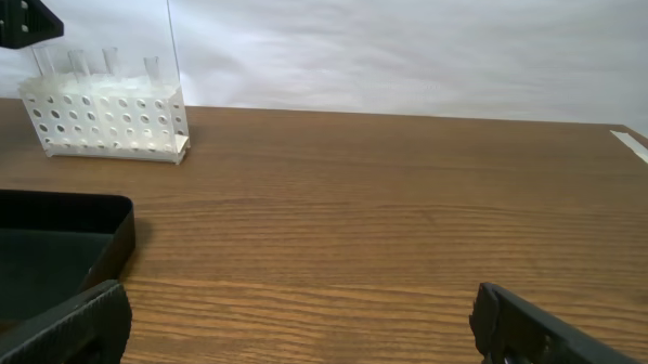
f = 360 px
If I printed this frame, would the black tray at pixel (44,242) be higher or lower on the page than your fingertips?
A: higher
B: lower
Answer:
A: higher
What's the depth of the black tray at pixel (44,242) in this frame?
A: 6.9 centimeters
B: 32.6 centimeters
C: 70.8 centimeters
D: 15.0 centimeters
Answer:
B: 32.6 centimeters
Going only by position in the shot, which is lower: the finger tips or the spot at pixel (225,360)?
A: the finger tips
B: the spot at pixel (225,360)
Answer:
B: the spot at pixel (225,360)
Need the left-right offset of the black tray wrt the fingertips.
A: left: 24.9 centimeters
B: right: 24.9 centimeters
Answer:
A: left: 24.9 centimeters
